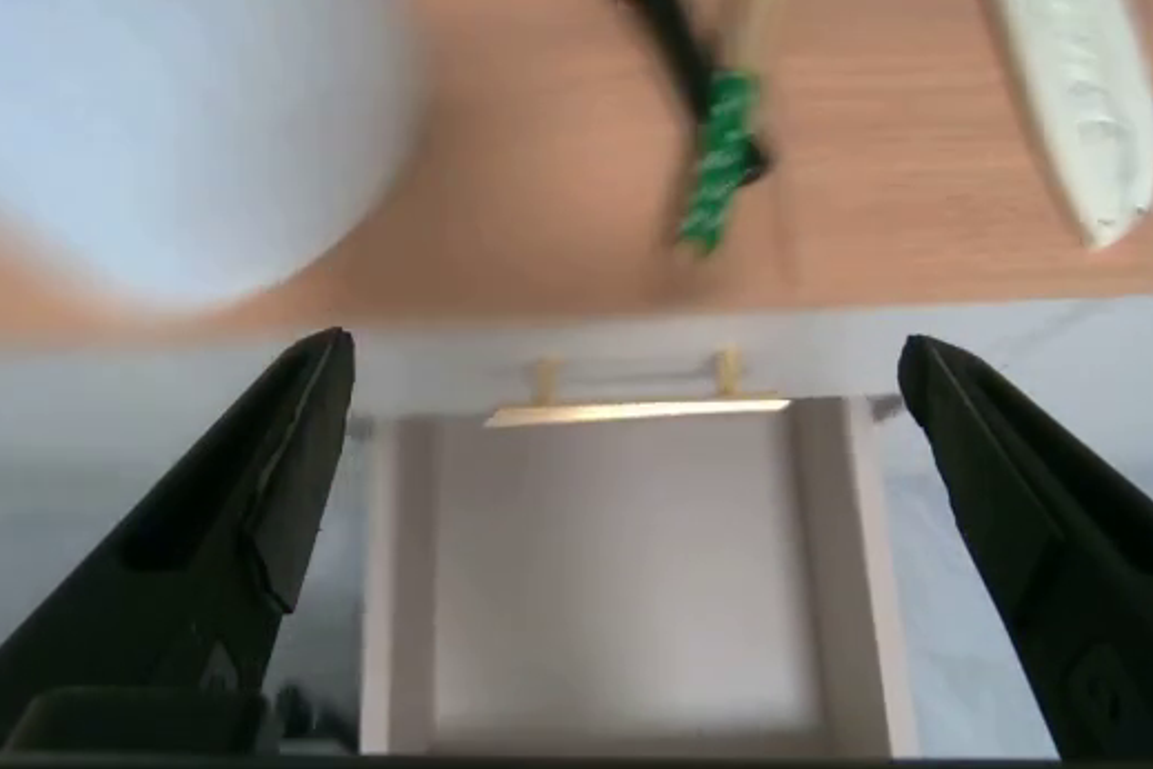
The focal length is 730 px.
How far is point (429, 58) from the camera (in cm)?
28.5
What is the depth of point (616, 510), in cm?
63.9
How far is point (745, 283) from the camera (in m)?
0.26
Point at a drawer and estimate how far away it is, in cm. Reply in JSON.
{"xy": [634, 594], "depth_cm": 62.3}
